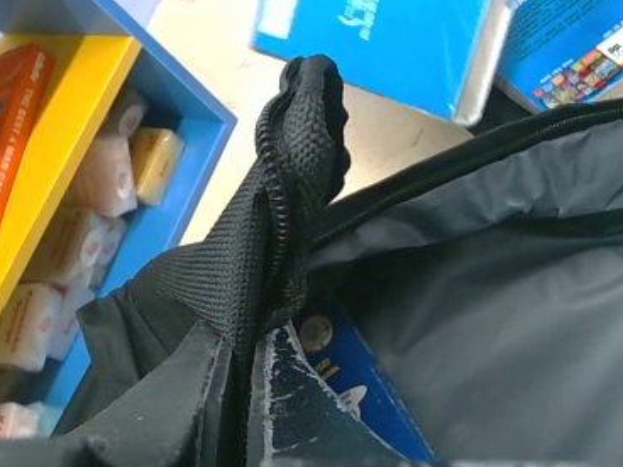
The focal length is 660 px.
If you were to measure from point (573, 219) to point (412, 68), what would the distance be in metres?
0.131

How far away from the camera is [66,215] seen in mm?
575

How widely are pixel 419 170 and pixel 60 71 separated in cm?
34.7

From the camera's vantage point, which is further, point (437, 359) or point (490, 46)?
point (437, 359)

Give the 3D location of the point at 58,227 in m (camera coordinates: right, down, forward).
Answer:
(-0.223, -0.005, 0.573)

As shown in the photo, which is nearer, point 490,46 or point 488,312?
point 490,46

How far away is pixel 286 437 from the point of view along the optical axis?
0.255 feet

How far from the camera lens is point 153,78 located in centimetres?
57.1

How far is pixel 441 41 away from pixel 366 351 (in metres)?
0.191

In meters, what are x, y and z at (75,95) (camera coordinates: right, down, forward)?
(-0.187, -0.109, 0.512)

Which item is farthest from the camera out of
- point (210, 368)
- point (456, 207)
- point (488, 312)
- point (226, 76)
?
point (226, 76)

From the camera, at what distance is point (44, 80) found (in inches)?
21.02

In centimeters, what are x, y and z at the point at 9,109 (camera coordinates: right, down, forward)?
(-23.9, -9.8, 50.9)

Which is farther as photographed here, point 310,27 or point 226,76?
point 226,76

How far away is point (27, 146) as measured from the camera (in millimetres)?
513

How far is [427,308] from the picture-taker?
425 millimetres

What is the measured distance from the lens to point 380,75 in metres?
0.400

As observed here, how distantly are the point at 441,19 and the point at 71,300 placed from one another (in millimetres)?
388

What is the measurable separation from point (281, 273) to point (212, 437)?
0.151 feet

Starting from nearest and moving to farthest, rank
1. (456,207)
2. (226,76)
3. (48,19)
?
(456,207), (48,19), (226,76)

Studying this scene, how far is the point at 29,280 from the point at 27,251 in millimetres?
105

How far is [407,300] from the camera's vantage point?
0.431 m

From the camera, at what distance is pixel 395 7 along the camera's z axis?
0.391 m
